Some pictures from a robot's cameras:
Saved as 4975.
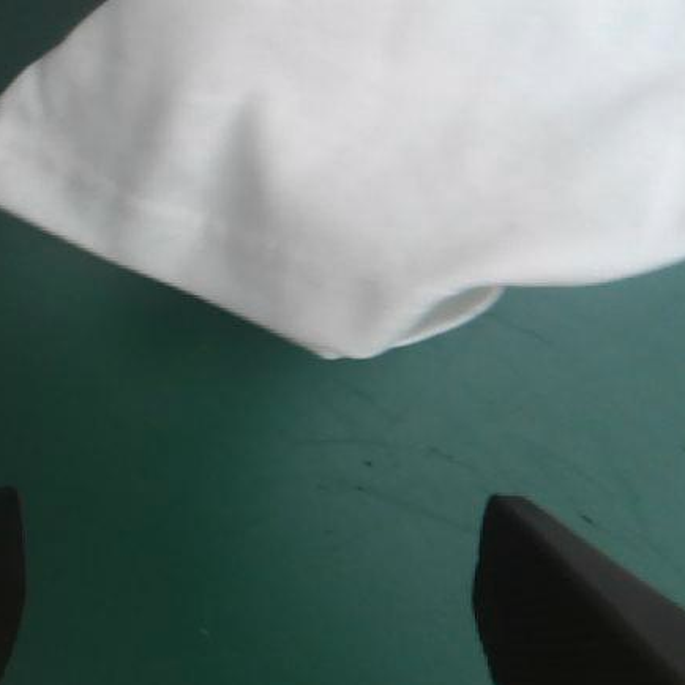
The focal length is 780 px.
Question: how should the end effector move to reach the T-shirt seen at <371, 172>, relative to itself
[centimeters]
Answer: Right 3.2 cm, up 4.2 cm and forward 10.5 cm.

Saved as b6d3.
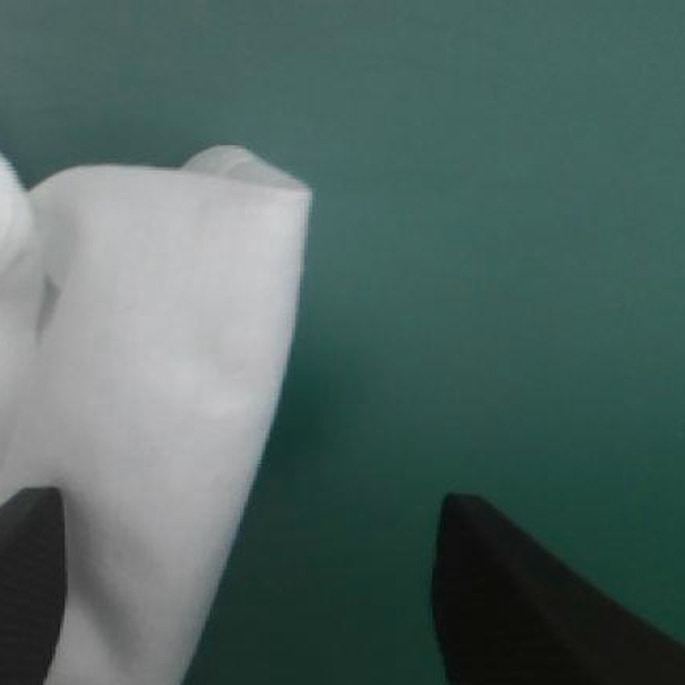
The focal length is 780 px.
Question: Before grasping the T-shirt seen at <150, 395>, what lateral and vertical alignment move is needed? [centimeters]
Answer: Left 1.7 cm and up 2.0 cm.

